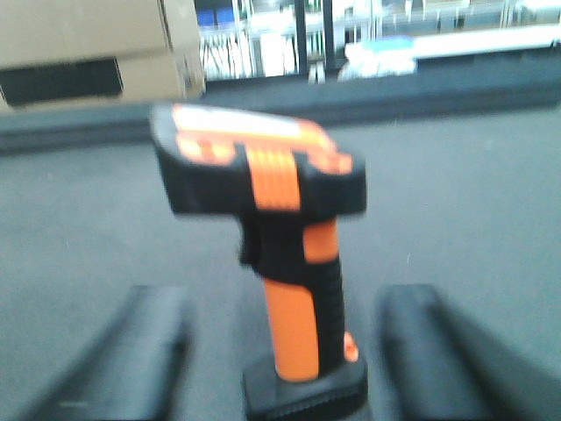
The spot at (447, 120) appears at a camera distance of 31.1 inches.
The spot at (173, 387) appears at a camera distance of 3.2 inches.
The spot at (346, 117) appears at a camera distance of 32.5 inches.
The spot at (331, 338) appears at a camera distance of 9.8 inches.
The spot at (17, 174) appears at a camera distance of 29.6 inches.
